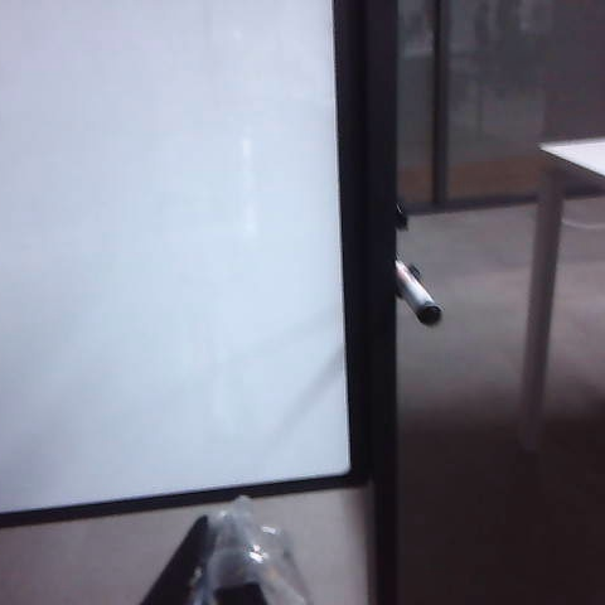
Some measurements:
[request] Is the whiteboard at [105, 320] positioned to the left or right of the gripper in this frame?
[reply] left
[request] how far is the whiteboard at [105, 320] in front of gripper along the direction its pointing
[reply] 28.7 centimetres
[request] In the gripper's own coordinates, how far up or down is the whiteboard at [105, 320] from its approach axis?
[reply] 15.1 centimetres down
